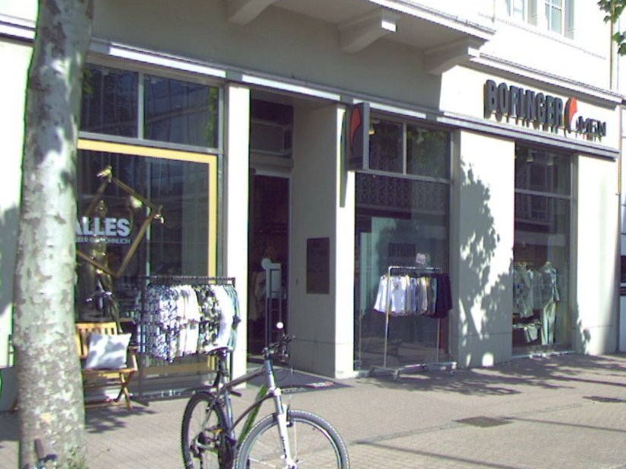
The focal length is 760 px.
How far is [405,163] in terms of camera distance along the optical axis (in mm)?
11832

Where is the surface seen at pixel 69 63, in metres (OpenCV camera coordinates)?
(-1.27, -0.86, 4.18)

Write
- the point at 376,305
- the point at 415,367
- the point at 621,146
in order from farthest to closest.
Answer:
the point at 621,146
the point at 415,367
the point at 376,305

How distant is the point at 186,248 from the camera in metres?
10.6

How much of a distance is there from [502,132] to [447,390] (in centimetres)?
523

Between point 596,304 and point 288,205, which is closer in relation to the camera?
point 288,205

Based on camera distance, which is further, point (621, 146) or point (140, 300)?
point (621, 146)

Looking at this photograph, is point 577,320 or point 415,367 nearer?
point 415,367

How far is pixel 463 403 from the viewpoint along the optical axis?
8716 mm

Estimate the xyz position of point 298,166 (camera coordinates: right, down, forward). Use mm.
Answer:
(-192, -998, 11722)

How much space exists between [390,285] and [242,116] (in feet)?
11.3

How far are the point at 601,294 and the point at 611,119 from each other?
345 centimetres

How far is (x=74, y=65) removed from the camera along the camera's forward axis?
4.19 metres

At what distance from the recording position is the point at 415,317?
1190 centimetres

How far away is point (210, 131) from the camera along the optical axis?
33.8ft

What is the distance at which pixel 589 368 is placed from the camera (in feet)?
39.6

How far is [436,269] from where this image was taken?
1224cm

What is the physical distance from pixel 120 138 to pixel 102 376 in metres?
2.67

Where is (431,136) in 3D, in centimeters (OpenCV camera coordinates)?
(205, -160, 1287)

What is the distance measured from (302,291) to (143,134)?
3.47 meters

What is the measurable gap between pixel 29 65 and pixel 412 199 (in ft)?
31.4

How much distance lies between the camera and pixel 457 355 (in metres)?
12.3

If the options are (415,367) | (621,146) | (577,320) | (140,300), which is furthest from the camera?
(621,146)
